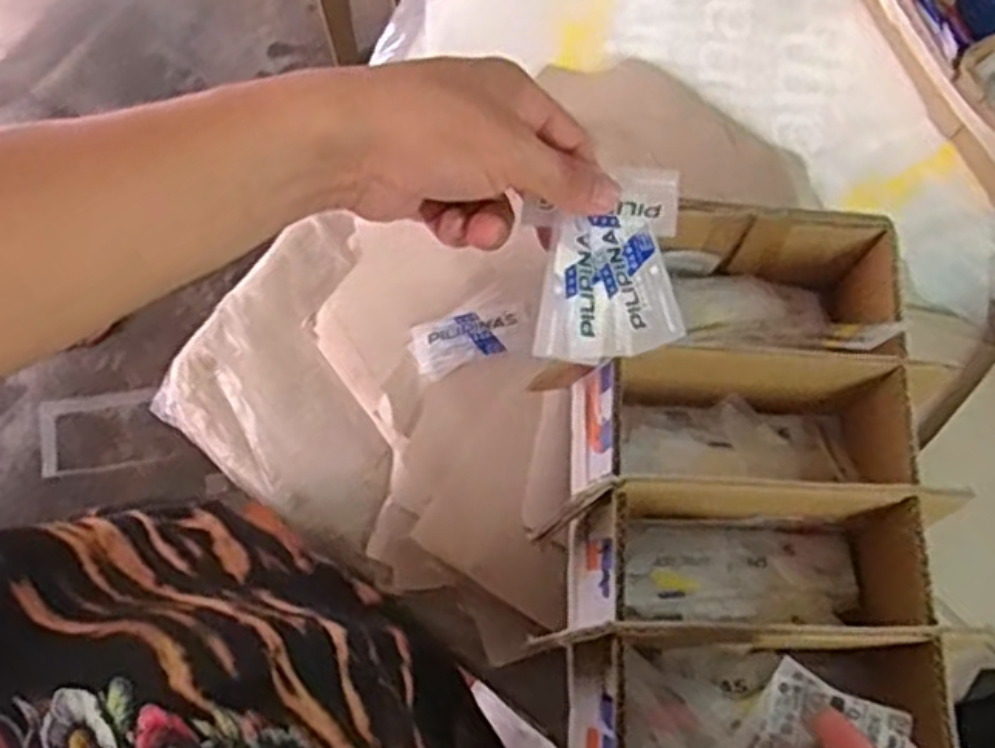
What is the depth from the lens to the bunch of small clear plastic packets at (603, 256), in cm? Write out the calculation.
Opposite edges: (621, 168), (621, 358)
Real span parallel to the image plane ≈ 8.3 cm
Span in pixels = 358 − 168 = 190 px
Focal length ≈ 960 px
Depth = focal length × real span ÷ span in pixels = 960 × 8.3 ÷ 190 = 41.9 cm
